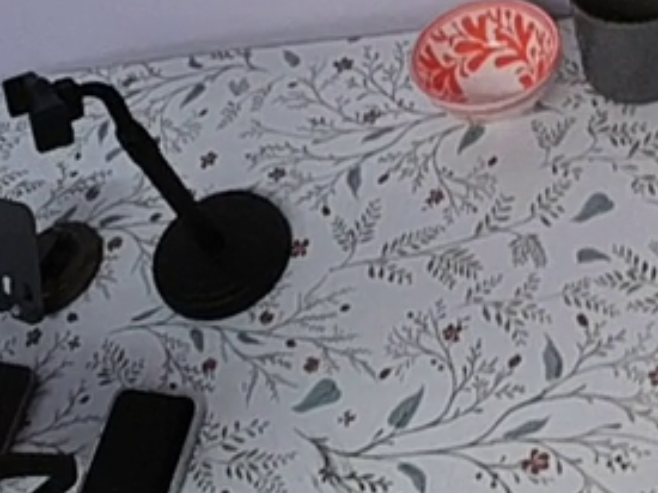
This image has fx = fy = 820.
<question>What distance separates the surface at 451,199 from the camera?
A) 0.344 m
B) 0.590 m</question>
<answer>B</answer>
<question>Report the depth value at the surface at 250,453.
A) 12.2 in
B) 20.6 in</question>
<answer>B</answer>
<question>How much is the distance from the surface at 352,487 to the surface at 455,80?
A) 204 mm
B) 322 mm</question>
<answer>B</answer>
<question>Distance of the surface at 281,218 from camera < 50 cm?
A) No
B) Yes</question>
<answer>A</answer>
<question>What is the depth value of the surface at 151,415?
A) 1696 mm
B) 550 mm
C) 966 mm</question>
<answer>B</answer>
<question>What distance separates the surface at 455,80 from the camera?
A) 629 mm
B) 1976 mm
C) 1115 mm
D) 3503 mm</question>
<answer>A</answer>
